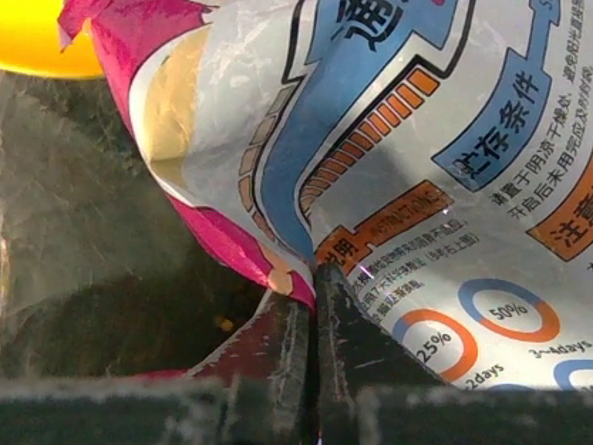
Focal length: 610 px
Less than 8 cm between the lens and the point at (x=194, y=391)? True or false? True.
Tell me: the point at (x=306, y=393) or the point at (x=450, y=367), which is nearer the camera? The point at (x=306, y=393).
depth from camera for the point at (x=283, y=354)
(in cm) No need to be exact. 9 cm.
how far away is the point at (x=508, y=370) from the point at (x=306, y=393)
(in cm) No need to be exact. 7 cm.
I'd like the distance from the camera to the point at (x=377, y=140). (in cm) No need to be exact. 11 cm.
